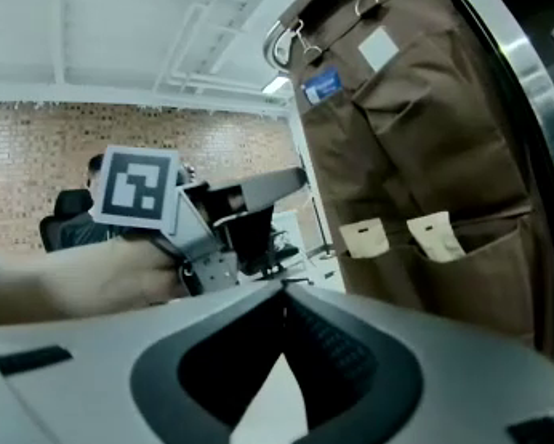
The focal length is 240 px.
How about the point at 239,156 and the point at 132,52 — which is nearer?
the point at 132,52

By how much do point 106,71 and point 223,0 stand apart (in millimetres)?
1693

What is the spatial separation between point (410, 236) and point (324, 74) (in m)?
0.216

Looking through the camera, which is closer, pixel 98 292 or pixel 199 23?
pixel 98 292

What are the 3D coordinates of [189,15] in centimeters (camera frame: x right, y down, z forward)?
(-89.6, -193.6, 171.9)

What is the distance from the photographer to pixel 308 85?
0.916ft

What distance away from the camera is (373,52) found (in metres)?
0.175

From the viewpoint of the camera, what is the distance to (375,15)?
20.8cm

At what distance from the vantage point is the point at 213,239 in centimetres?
19.7

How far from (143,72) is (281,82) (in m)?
1.866

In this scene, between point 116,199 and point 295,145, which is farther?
point 295,145

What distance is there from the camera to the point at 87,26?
59.96 inches

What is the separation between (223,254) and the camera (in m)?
0.215

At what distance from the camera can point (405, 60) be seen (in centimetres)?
15.9

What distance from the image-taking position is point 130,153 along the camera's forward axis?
176 millimetres

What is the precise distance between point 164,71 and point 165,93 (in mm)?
402

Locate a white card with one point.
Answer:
[261,430]

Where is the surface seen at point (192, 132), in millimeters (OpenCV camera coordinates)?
(-1146, -1157, 2991)
